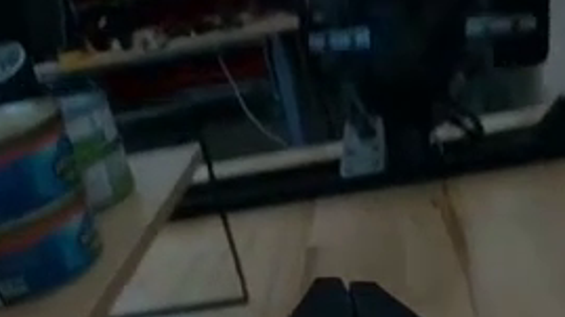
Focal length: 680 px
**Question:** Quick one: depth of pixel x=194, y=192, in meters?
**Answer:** About 0.822 m.

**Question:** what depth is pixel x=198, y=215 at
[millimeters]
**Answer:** Close to 791 mm.

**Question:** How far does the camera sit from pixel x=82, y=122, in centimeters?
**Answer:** Roughly 43.2 cm.

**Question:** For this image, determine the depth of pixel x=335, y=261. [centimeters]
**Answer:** Maybe 61.4 cm.

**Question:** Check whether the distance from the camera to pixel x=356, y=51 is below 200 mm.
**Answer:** nope

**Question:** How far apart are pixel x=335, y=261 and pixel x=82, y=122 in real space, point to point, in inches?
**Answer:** It comes to 10.9 in.

